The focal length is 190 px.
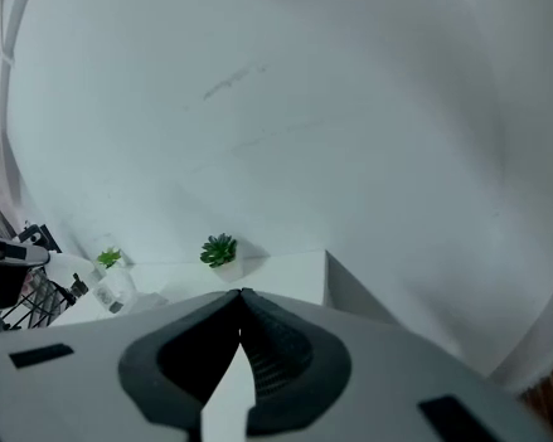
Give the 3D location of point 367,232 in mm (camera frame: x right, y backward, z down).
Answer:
(142, -294, 20)

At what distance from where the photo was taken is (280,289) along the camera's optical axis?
290mm

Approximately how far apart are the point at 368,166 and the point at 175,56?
333mm

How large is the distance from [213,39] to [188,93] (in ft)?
0.299

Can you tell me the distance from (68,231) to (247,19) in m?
1.291

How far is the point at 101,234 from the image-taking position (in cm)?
54.9

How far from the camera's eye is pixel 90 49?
0.193 meters

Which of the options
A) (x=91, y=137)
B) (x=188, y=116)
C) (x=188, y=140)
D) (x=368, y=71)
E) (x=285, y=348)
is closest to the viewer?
(x=285, y=348)

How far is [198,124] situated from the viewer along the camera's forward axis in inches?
10.18

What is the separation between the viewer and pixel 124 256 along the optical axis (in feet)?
1.834

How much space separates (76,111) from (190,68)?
1.373ft

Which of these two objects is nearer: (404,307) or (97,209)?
(404,307)

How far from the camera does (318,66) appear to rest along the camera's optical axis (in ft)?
0.620

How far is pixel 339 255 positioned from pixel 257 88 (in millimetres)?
289

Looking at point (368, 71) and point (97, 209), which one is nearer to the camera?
point (368, 71)

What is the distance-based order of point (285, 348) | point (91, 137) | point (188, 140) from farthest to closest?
point (91, 137)
point (188, 140)
point (285, 348)

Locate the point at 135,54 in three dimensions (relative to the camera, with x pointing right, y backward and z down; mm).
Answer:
(-242, -202, -292)

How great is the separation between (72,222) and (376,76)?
1.199 meters

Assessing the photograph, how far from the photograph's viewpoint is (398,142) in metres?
0.218

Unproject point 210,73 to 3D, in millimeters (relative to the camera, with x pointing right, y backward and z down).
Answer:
(-88, -213, -211)

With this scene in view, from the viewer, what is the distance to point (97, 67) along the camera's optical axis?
21.7 cm

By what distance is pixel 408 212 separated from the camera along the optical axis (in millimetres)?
261

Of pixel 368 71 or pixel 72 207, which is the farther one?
pixel 72 207
